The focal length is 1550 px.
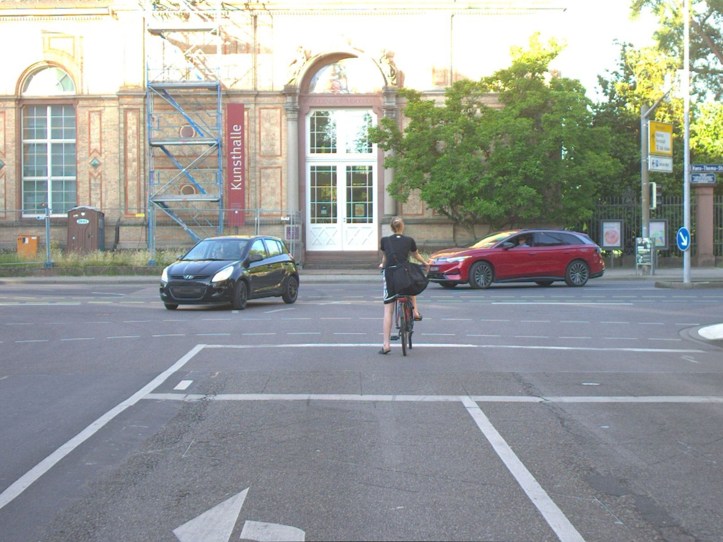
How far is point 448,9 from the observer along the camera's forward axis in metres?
56.5

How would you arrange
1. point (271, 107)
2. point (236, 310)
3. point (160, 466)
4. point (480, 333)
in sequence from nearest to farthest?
point (160, 466), point (480, 333), point (236, 310), point (271, 107)

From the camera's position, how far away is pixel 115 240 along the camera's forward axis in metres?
56.6

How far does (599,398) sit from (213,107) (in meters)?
43.2

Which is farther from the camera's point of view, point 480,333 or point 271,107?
point 271,107

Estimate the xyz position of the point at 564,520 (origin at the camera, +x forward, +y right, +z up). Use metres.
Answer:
(8.38, 1.10, -1.34)

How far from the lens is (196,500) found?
29.3 ft

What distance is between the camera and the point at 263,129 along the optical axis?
56.8 m

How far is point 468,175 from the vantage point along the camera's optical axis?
169ft

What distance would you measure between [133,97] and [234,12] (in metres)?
4.84

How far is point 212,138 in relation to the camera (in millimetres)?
54744

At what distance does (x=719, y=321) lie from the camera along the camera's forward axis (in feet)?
93.6

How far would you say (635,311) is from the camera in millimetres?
30926

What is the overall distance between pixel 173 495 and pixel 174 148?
48.5 metres

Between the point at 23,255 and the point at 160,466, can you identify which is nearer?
the point at 160,466

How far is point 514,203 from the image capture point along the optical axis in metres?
52.4

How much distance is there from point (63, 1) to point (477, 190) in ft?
57.9

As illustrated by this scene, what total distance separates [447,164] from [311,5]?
7.96 m

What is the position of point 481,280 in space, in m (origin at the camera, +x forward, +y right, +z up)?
(39.81, 3.07, -0.25)

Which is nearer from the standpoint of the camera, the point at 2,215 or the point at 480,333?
the point at 480,333

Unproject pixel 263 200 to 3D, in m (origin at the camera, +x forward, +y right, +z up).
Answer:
(56.89, -3.62, 2.57)

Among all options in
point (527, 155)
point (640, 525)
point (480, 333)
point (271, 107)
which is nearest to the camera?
point (640, 525)

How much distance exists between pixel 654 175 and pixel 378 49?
38.9 feet
